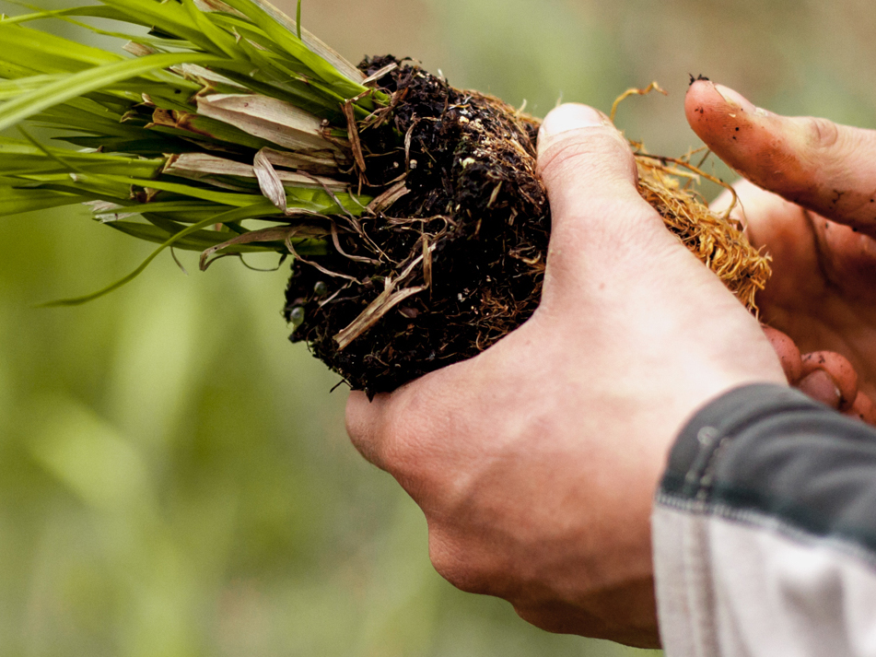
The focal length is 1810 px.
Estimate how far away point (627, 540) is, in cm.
36.4
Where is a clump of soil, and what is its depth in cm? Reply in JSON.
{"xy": [454, 236], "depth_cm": 42.9}
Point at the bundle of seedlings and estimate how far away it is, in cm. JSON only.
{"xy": [139, 85], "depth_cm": 42.8}
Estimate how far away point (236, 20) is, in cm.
43.2
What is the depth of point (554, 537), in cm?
38.2
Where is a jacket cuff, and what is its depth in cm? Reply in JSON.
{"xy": [701, 599], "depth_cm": 33.0}
